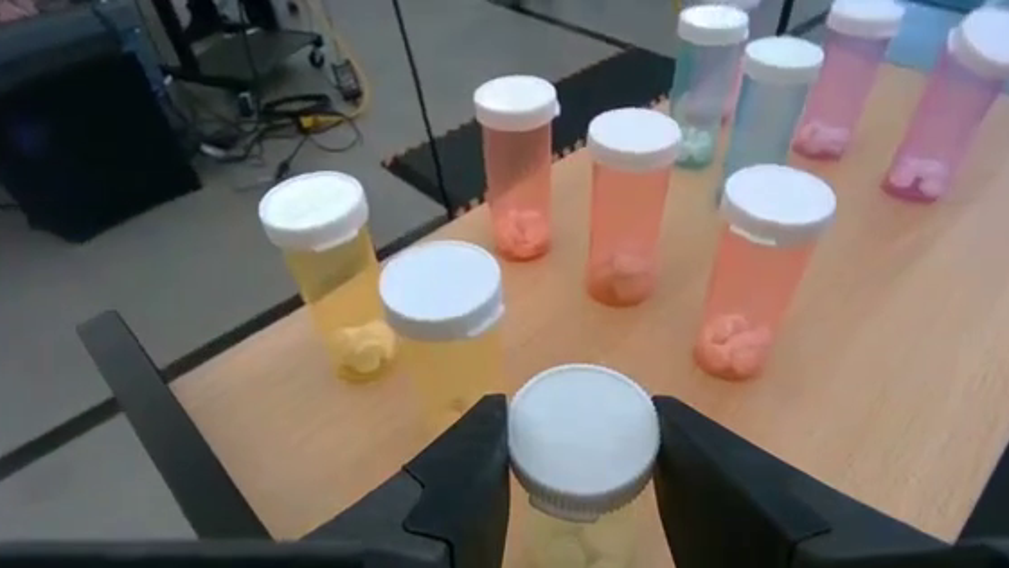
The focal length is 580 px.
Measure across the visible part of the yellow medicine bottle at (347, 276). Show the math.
Actual size ≈ 6.1 cm
Endpoints: (297, 177), (390, 362)
Apparent size = sqrt((390 - 297)^2 + (362 - 177)^2) = 207 px
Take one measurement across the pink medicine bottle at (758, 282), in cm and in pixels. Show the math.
Actual size ≈ 6.2 cm
Endpoints: (735, 377), (787, 168)
Apparent size = sqrt((787 - 735)^2 + (377 - 168)^2) = 215 px
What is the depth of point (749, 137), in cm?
22.0
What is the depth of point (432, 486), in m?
0.07
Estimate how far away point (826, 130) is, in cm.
25.9
